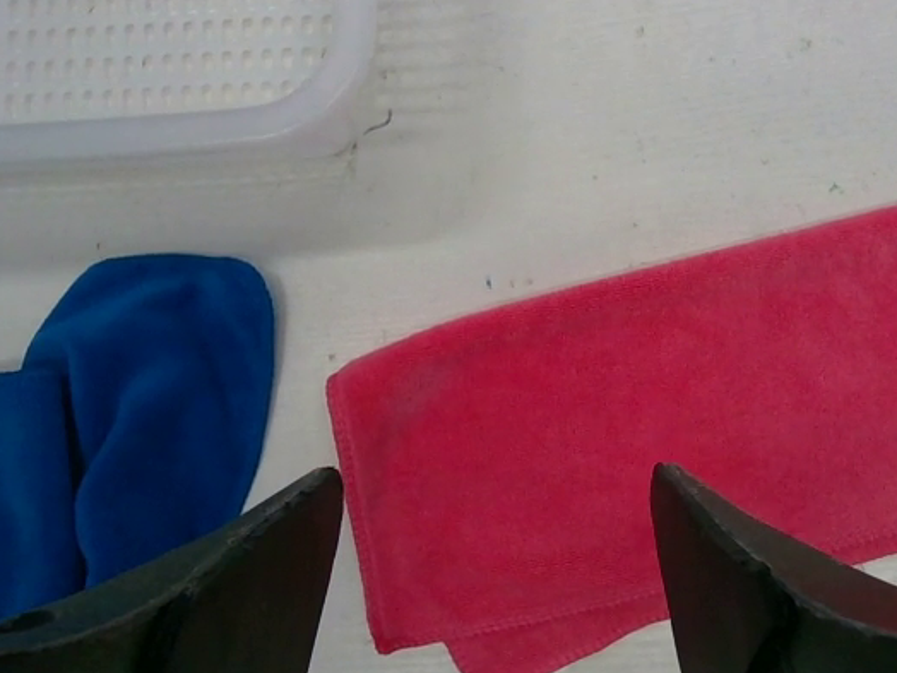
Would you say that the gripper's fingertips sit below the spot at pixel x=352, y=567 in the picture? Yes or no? no
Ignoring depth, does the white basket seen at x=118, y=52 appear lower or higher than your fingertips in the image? higher
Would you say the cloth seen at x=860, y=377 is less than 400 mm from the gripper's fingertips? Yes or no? yes
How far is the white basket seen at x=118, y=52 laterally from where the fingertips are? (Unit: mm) 187 mm left
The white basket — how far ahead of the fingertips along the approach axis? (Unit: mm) roughly 238 mm
